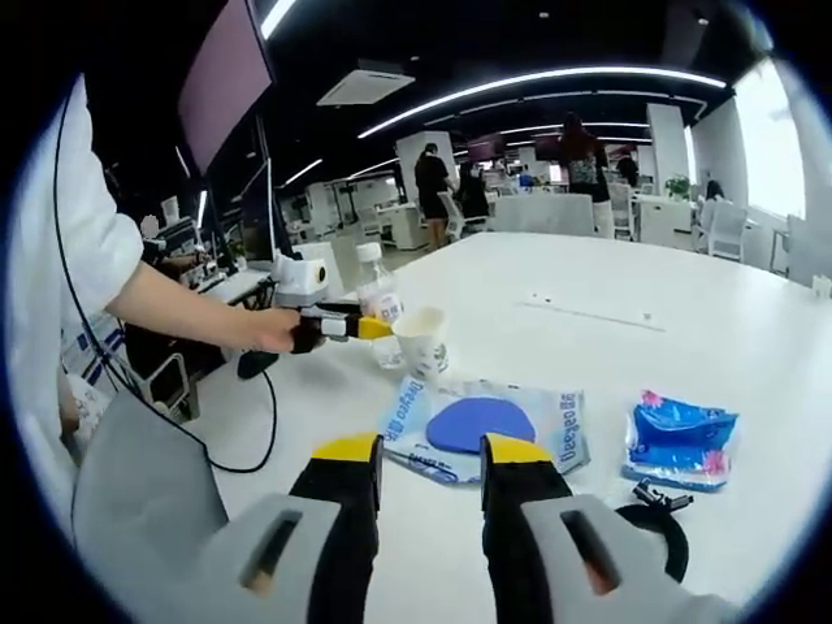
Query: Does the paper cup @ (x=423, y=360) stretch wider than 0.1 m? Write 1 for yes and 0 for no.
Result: 0
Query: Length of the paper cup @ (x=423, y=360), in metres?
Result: Roughly 0.093 m.
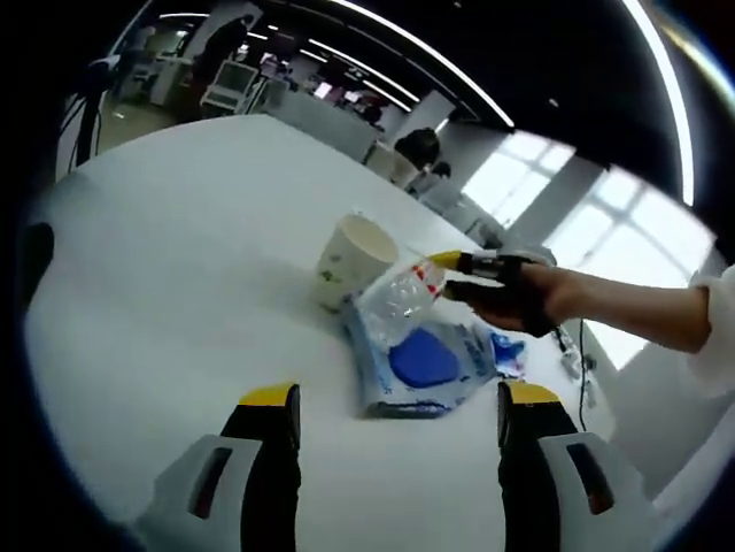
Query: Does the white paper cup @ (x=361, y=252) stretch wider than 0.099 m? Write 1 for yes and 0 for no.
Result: 0
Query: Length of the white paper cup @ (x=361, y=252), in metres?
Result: Roughly 0.098 m.
